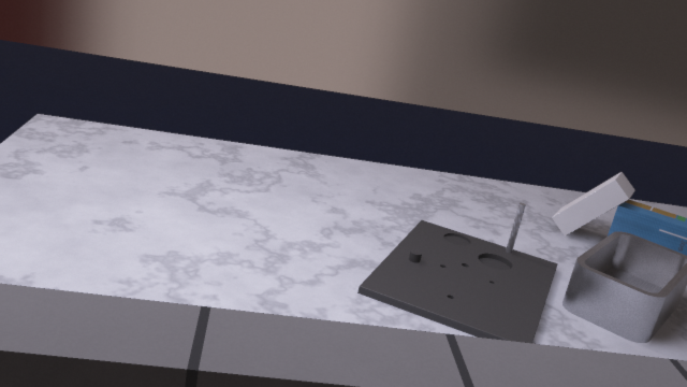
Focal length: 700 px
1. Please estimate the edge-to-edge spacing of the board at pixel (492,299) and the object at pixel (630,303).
0.6in
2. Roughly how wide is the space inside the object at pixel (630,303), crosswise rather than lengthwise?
2.9in
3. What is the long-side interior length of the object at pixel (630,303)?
5.2in
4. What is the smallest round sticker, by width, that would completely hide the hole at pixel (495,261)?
1.5in
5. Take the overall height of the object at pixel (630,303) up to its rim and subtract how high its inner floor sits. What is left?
1.7in
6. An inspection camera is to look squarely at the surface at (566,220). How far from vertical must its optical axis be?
90 degrees
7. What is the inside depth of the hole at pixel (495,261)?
0.2in
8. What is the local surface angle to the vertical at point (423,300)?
90 degrees
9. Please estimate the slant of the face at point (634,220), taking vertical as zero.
0 degrees
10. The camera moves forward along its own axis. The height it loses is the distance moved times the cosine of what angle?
69 degrees
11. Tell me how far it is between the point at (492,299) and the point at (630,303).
5.0in
